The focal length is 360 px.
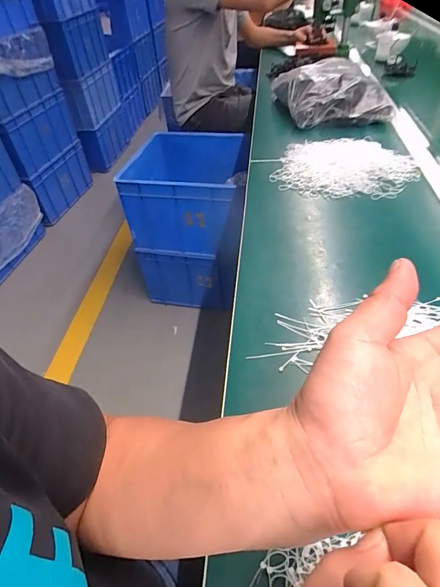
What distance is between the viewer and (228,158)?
5.002 ft

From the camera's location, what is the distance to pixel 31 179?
185.9 cm

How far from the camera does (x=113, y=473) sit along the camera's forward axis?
0.845 ft

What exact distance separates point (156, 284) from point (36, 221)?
91.3 cm

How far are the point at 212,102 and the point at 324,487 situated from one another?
165.0cm

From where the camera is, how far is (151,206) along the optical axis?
1.220 meters

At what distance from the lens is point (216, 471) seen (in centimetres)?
20.2

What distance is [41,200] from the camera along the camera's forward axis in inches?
77.17

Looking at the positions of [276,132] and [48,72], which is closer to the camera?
[276,132]

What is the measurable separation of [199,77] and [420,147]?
108.2 cm

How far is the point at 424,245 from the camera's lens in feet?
1.959

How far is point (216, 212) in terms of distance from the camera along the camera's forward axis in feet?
3.862

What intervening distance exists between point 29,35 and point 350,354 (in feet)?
7.312

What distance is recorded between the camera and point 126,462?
10.16 inches

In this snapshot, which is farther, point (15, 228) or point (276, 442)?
point (15, 228)

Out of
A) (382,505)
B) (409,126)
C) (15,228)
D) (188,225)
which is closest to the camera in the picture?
(382,505)

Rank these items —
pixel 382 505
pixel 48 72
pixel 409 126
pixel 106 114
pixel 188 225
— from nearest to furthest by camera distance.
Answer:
pixel 382 505, pixel 409 126, pixel 188 225, pixel 48 72, pixel 106 114

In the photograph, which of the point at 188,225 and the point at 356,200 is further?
the point at 188,225

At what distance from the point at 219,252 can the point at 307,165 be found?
570 mm

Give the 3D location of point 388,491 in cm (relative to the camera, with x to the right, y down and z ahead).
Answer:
(7.4, 8.7, 15.7)

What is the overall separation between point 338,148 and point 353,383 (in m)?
0.742

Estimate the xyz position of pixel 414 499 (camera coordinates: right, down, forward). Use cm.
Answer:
(8.6, 9.1, 15.7)

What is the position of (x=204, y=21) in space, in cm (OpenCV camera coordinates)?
(-5.9, -106.3, 139.2)
